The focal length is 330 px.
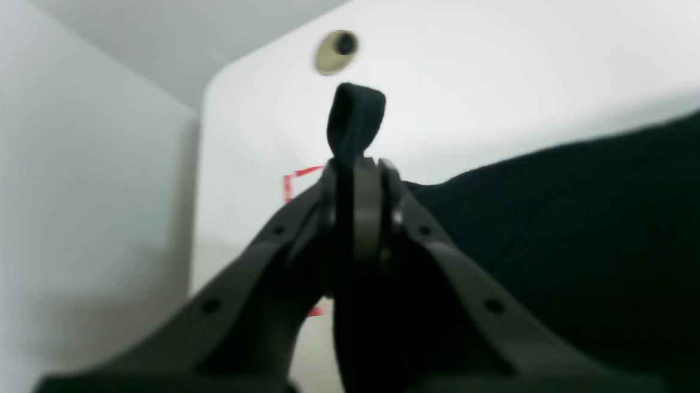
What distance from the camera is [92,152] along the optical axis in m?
0.55

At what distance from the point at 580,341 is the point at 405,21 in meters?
0.35

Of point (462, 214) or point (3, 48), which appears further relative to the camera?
point (3, 48)

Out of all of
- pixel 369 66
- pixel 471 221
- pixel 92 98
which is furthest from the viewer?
pixel 92 98

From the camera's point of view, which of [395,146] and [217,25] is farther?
[217,25]

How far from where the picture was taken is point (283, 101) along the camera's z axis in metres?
0.43

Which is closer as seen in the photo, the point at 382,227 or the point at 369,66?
the point at 382,227

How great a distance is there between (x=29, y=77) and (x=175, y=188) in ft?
0.88

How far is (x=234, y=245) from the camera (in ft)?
1.26

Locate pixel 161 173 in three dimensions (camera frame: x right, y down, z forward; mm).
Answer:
(-365, -45, 641)

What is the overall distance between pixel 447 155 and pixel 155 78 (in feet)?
2.15

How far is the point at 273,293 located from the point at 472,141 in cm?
25.8

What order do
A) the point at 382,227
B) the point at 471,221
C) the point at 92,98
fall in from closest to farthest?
the point at 382,227, the point at 471,221, the point at 92,98

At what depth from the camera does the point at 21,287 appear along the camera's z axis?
0.43m

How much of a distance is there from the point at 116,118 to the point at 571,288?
71.9cm

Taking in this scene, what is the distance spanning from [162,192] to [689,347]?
717 mm

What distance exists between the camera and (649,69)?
24.2 cm

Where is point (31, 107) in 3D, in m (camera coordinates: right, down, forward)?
(-0.482, -0.135, 0.497)

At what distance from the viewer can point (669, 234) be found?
0.626ft

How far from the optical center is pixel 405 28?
1.231 feet

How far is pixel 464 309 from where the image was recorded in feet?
0.21

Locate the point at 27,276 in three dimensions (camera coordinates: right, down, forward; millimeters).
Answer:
(-430, 108, 437)

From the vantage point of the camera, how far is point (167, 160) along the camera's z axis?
2.163 ft
